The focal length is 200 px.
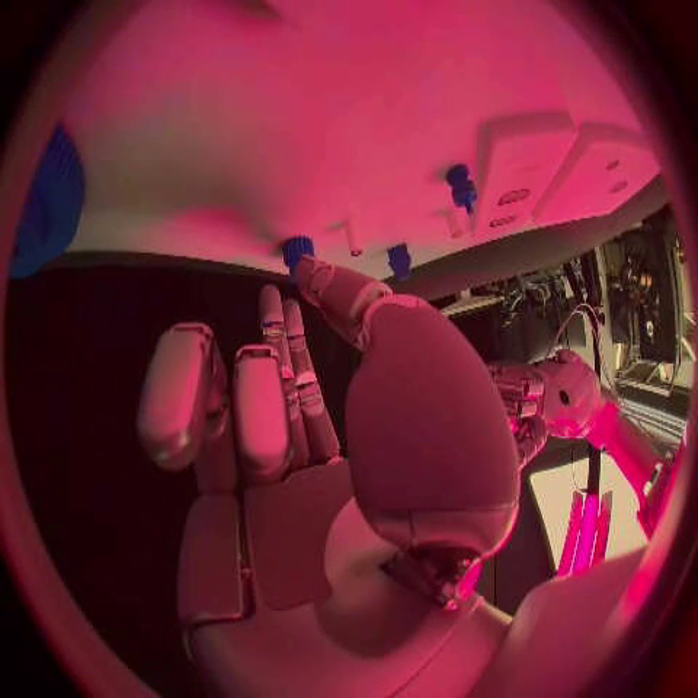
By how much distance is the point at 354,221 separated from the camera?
12.1 centimetres

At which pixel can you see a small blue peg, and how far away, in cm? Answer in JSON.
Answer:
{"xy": [295, 250], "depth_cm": 12.0}

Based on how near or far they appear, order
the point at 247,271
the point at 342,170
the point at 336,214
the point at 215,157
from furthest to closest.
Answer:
the point at 247,271
the point at 336,214
the point at 342,170
the point at 215,157

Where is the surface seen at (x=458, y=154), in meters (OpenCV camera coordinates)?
(0.058, -0.078, 0.069)

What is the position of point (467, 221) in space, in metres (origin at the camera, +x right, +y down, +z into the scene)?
(0.104, -0.086, 0.132)

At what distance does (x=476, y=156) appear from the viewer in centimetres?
6.8

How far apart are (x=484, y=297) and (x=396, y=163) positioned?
4.916 ft

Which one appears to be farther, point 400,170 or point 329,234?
point 329,234

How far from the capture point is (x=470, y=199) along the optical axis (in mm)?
83

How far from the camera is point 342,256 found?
0.553 ft

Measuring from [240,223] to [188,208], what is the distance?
30mm

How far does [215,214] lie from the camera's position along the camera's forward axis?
0.078 metres

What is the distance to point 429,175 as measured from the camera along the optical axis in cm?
8.5

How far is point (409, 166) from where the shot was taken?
0.079m

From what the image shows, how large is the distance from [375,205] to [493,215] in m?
0.098

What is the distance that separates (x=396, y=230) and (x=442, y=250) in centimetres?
9.1

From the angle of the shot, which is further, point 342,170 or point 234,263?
point 234,263

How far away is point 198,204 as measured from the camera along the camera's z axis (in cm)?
6.7
